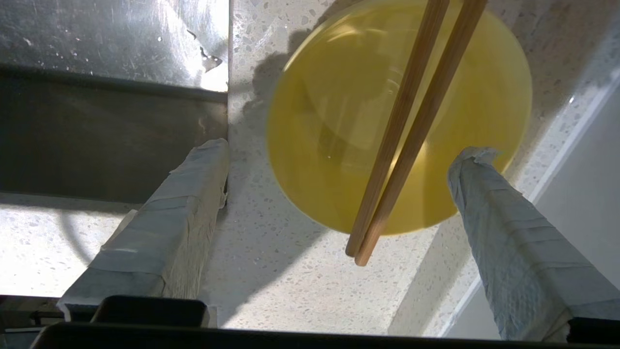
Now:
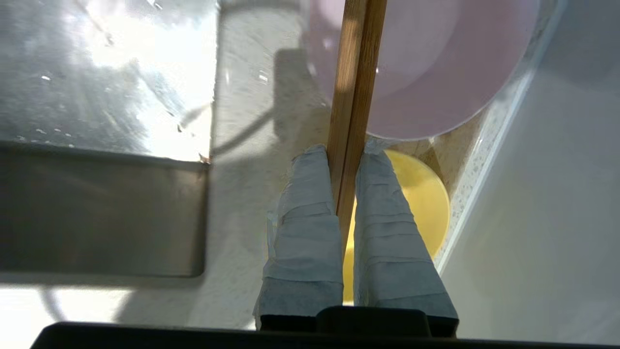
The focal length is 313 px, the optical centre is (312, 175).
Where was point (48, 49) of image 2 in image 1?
out of view
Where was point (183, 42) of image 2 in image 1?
out of view
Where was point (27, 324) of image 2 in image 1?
[50, 248]
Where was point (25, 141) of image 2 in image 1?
[51, 67]
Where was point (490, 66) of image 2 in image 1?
out of view
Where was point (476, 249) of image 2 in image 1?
[594, 183]
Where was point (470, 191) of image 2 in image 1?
[598, 98]
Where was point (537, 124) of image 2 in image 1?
out of view
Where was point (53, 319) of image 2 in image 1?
[74, 245]
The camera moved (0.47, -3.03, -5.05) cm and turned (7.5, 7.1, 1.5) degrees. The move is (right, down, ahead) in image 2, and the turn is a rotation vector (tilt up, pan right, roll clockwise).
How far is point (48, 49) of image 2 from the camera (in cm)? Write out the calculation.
In image 1: out of view, so can't triangulate
Estimated depth ~ 35.5 cm
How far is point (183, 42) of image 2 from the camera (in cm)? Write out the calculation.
In image 1: out of view, so can't triangulate
Estimated depth ~ 36.9 cm
